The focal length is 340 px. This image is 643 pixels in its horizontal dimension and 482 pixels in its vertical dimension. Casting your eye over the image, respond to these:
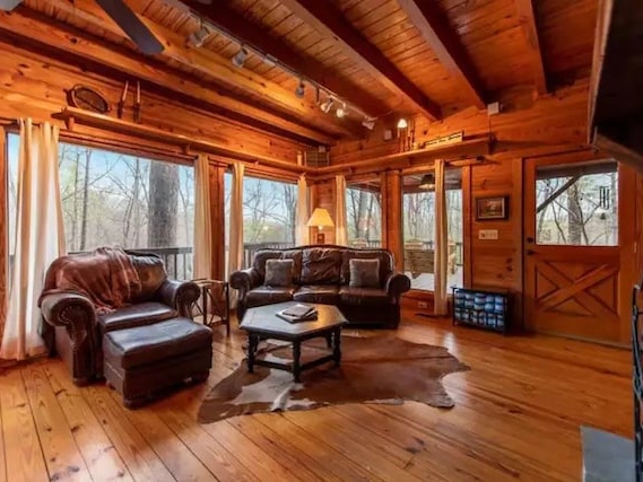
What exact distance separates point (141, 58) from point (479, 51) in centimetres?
346

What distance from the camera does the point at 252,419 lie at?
2.14 m

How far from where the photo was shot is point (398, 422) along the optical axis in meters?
2.09

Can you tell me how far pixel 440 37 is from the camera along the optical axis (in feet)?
9.50

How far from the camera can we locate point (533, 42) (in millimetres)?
2947

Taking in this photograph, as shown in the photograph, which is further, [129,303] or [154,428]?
[129,303]

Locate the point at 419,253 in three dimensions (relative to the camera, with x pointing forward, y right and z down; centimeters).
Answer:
(525, 152, 19)

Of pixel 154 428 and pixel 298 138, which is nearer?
pixel 154 428

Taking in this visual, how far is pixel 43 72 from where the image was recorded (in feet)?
10.7

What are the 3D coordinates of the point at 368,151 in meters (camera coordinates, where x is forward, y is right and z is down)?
(5.61, 0.78, -1.47)

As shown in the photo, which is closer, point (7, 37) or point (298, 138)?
point (7, 37)

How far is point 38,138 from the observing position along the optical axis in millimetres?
3154

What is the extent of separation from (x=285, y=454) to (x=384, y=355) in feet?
5.25

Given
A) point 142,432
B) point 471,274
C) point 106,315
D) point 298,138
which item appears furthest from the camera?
point 298,138

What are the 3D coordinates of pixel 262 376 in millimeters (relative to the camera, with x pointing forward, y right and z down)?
(2737, -471, 1089)

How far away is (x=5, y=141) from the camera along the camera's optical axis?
306 cm

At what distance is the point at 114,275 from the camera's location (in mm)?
3291

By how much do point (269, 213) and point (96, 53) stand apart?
10.2 feet

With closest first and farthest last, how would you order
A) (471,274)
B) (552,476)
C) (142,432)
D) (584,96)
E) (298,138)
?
(552,476) < (142,432) < (584,96) < (471,274) < (298,138)

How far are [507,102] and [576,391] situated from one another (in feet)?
11.0

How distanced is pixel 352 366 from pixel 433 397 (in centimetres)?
77

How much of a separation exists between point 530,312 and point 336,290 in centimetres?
236

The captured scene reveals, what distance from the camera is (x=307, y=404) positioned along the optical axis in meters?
2.31
